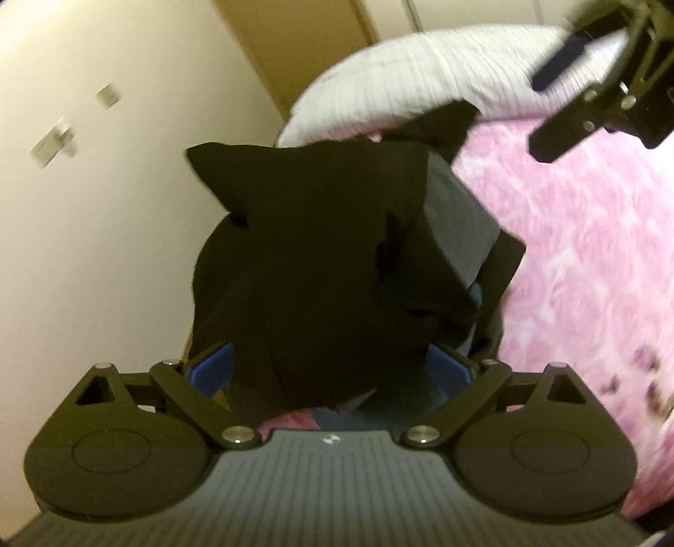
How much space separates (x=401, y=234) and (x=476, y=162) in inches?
20.21

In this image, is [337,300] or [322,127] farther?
[322,127]

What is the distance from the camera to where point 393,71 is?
696 mm

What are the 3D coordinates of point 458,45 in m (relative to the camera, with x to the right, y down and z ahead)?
(0.353, -0.681, 0.677)

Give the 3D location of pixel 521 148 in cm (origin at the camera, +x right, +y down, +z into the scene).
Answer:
(42.6, -30.3, 59.2)

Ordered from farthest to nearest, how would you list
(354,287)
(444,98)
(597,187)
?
1. (444,98)
2. (597,187)
3. (354,287)

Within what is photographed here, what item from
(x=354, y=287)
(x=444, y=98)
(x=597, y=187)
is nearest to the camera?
(x=354, y=287)

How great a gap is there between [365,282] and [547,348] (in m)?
0.296

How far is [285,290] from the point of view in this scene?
266 millimetres

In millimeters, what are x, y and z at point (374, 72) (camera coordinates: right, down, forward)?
(101, -567, 726)

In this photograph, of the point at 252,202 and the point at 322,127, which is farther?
the point at 322,127

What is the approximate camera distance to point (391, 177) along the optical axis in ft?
0.911

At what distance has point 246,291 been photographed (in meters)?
0.281

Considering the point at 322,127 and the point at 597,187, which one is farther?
the point at 322,127

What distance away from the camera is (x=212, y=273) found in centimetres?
36.1

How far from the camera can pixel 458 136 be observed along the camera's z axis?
63.2 cm

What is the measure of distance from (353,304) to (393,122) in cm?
61.5

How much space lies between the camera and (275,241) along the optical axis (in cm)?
29.1

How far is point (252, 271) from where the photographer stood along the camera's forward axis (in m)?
0.288

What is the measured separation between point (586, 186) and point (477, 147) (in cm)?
27.2

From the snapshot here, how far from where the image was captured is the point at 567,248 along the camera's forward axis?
426mm

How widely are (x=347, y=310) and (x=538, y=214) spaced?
46.5 cm

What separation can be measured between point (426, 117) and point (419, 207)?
0.516m
